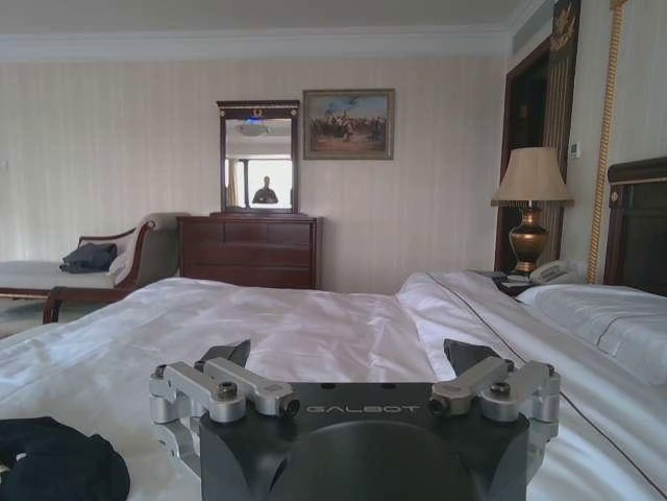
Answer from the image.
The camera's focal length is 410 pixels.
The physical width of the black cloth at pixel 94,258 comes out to 0.8 feet.
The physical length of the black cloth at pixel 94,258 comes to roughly 1.3 feet.
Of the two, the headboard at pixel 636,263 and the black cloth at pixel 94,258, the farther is the black cloth.
